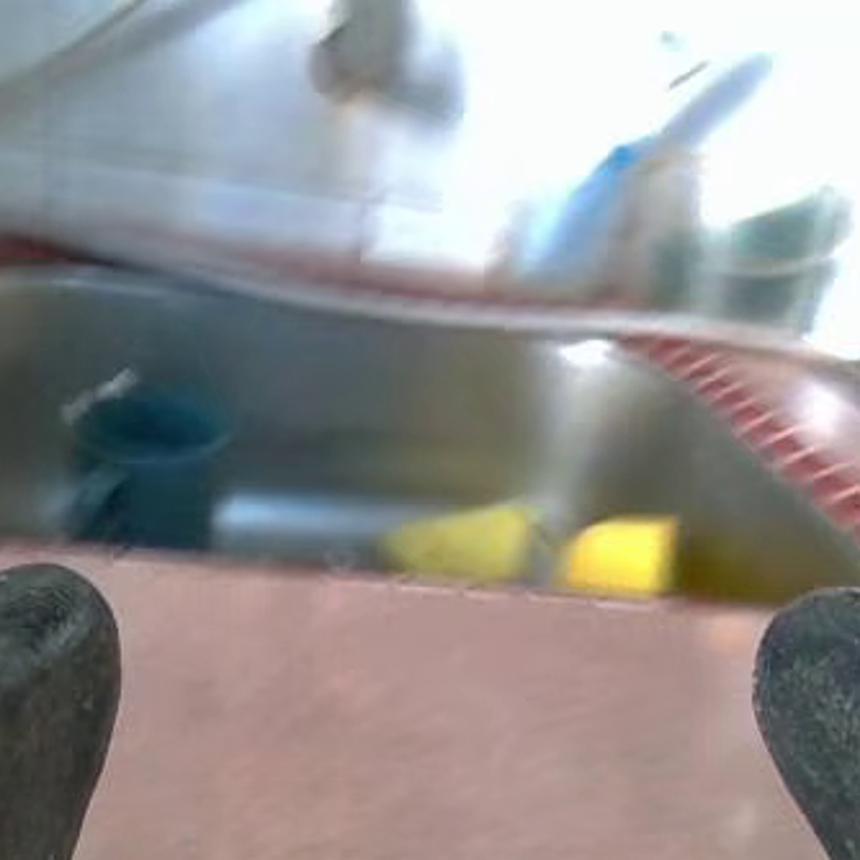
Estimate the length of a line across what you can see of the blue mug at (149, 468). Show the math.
Real size ≈ 7.0 cm
Edge pixels: (77, 457), (217, 479)
Size in the image = √((217 − 77)² + (479 − 457)²) = 142 px
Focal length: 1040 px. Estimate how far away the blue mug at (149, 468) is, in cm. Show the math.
Distance = focal length × real size ÷ size in the image = 1040 × 7.0 ÷ 142 = 51.3 cm
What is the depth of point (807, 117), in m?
0.650
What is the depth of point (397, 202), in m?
0.650
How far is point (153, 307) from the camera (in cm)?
57.3
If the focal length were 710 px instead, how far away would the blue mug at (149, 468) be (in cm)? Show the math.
Distance = focal length × real size ÷ size in the image = 710 × 7.0 ÷ 142 = 35.0 cm
